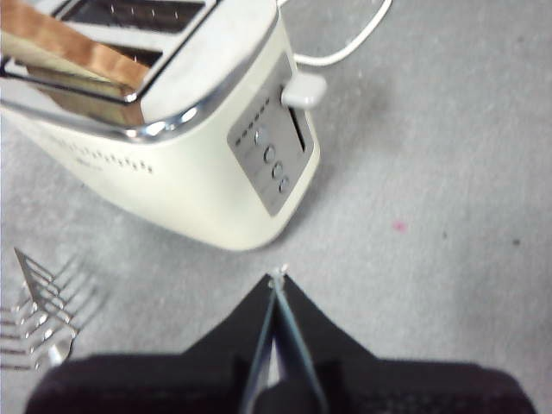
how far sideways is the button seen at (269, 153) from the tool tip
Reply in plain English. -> Measured sideways from the fingers, the position of the button seen at (269, 153) is 0.4 in to the left.
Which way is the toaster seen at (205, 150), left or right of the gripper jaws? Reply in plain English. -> In this image, the toaster sits on the gripper's left.
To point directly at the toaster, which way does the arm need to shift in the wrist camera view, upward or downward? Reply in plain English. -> To point right at the toaster, the image-frame shift for the gripper is up.
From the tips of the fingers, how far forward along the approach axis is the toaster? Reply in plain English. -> The approach depth from the fingertips to the toaster is about 4.9 in.
